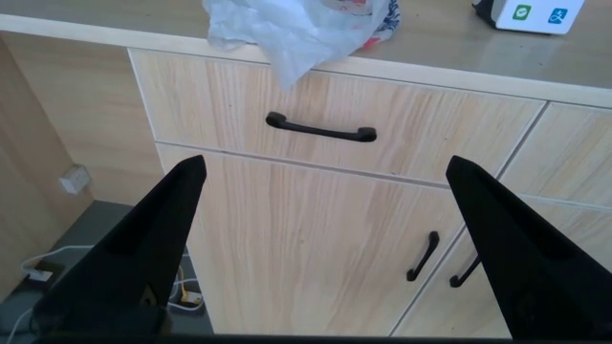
How much further from the lens than the point at [373, 122] is the point at [368, 232] (meters)? No need to be exact.
Answer:
About 0.13 m.
Determine whether the drawer at pixel [382, 105] is located at a distance greater than 0.2 m from the camera. Yes or no?
Answer:
Yes.
how far away is the point at [275, 176] from the camera in this shot
Use meters. No need to be exact.
Answer:
About 0.43 m.
